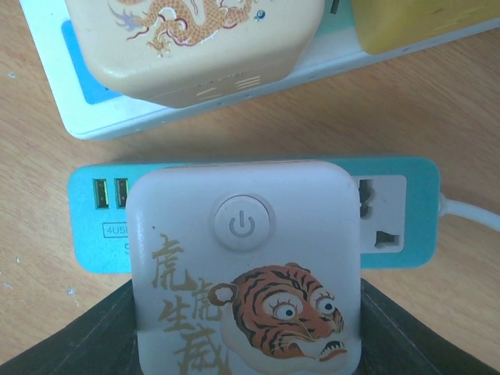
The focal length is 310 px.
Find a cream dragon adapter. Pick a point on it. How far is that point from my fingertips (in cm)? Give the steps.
Where the fingertips would meet: pixel (249, 294), depth ≈ 9.5 cm
Cream dragon adapter: pixel (176, 54), depth ≈ 6.7 cm
Forward = object depth - fingertip depth = 6.7 - 9.5 = -2.8 cm
Right of the fingertips ≈ -1.6 cm
Down from the fingertips ≈ -6.2 cm
Total distance = √(forward² + right² + down²) = √((-2.8)² + (-1.6)² + (-6.2)²) = 7.0 cm
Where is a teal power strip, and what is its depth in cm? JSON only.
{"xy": [98, 187], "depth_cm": 13.2}
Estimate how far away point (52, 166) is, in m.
0.160
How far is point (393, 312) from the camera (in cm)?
6.8
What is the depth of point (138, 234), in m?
0.073
